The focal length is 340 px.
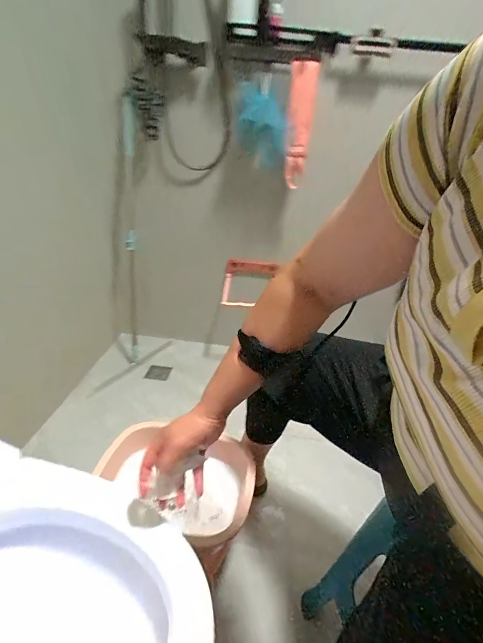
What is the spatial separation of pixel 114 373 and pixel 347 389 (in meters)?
1.07

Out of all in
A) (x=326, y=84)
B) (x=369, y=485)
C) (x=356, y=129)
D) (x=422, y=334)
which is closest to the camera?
(x=422, y=334)

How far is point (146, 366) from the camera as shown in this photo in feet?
4.82

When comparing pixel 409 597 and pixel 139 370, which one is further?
pixel 139 370

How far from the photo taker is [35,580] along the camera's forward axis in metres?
0.56

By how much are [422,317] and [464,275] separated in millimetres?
49

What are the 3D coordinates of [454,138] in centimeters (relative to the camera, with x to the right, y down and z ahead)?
(14.6, -12.6, 23.7)

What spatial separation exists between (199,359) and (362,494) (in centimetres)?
84.0

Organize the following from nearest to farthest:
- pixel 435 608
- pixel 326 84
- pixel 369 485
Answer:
pixel 435 608, pixel 369 485, pixel 326 84

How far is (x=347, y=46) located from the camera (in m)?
1.15

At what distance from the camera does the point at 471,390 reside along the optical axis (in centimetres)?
21.1

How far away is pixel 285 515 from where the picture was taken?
0.96 meters

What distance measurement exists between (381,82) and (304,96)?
350 mm

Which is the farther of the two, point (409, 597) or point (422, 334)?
point (409, 597)

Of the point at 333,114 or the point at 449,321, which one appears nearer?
the point at 449,321

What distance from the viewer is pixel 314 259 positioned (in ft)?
1.38

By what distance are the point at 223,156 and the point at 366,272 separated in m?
1.18

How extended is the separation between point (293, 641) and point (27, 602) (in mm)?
525

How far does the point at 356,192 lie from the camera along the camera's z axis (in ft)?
1.24

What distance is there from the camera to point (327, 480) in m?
1.03

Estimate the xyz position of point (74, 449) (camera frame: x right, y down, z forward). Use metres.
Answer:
(-0.534, 0.409, 1.099)

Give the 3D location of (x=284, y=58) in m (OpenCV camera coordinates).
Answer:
(0.138, -0.845, 1.104)

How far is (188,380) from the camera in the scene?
146.4 centimetres
